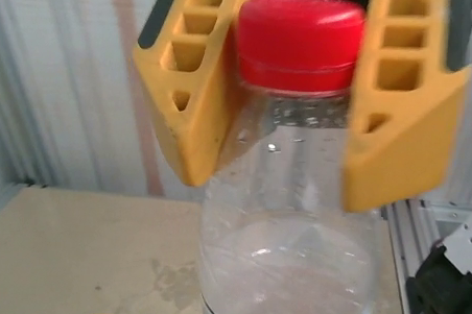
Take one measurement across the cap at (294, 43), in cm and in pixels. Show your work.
Physical span ≈ 3.1 cm
Opposite edges: (236, 38), (359, 49)
Apparent span = √((359 - 236)² + (49 - 38)²) = 123 px
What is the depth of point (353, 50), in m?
0.098
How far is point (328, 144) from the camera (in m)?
0.109
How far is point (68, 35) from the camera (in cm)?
67.9
